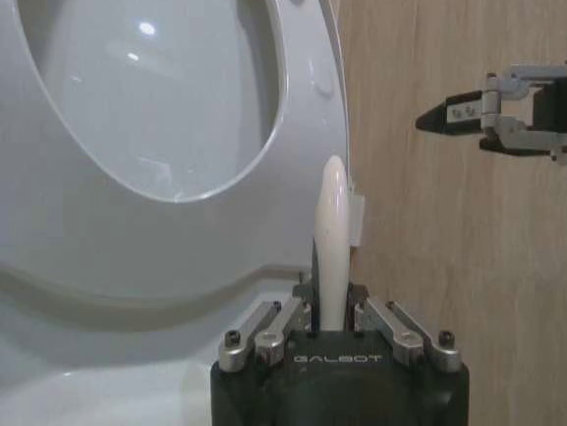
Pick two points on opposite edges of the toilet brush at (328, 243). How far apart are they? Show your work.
Actual span ≈ 1.8 cm
Opposite edges: (314, 243), (349, 243)
Span in the image = 349 - 314 = 35 px
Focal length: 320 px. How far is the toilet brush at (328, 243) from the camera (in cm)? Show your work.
Distance = focal length · actual span / span in the image = 320 · 1.8 / 35 = 16.5 cm
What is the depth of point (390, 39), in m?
0.709
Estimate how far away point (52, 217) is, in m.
0.191
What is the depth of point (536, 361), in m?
0.483
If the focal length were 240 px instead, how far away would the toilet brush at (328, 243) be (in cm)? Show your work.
Distance = focal length · actual span / span in the image = 240 · 1.8 / 35 = 12.3 cm
